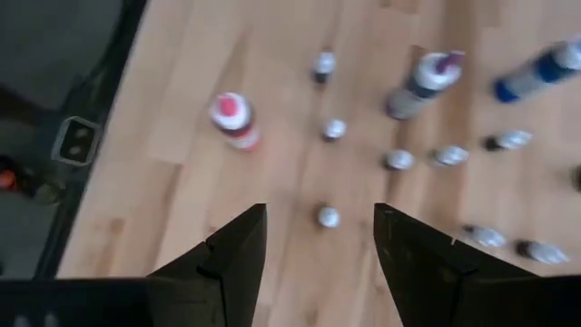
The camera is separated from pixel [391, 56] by 35.2 centimetres.
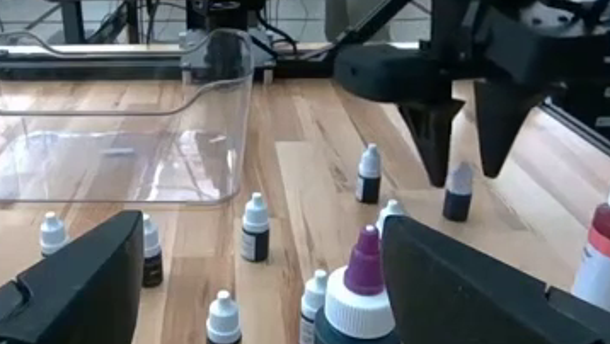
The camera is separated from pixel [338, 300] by 18.3 centimetres.
